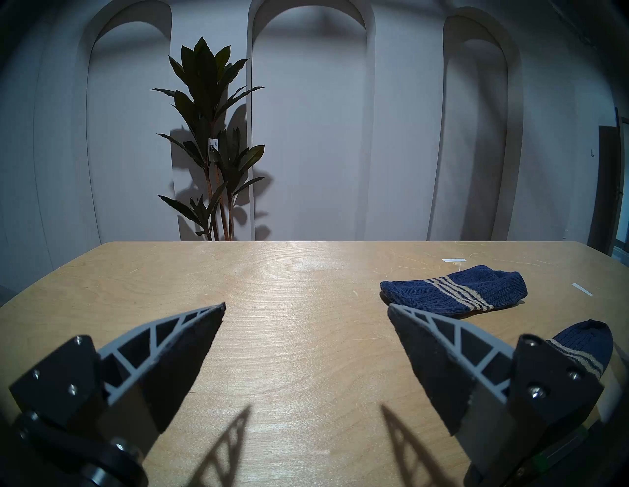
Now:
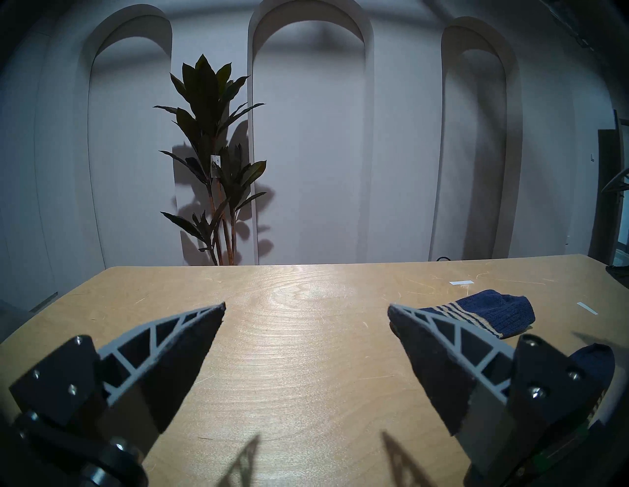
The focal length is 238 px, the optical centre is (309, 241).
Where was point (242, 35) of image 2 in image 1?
[242, 19]
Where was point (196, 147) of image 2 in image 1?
[194, 131]
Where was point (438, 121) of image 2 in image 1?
[439, 109]
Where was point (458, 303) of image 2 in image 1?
[449, 276]
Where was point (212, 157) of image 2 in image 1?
[210, 141]
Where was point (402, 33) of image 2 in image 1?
[404, 21]
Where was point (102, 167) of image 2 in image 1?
[99, 151]
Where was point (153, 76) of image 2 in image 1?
[152, 59]
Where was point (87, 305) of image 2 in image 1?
[81, 275]
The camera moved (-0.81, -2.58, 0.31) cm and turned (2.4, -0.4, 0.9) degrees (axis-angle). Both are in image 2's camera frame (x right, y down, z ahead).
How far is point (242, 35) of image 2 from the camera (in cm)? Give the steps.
Match in image 1: (242, 19)
Lens distortion: too large to triangulate
Depth ≈ 128.4 cm
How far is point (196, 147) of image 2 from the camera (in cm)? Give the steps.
Match in image 1: (194, 131)
Lens distortion: too large to triangulate
Depth ≈ 126.2 cm
